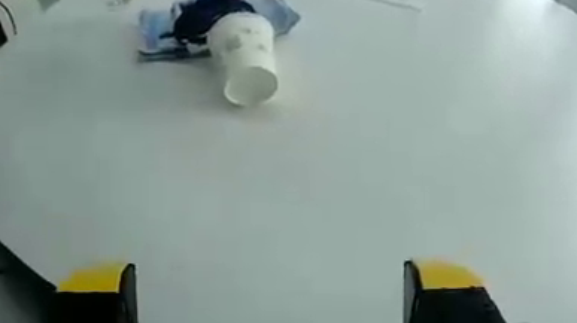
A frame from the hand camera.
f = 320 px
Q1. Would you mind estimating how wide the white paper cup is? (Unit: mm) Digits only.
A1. 52

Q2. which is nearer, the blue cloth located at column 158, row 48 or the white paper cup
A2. white paper cup

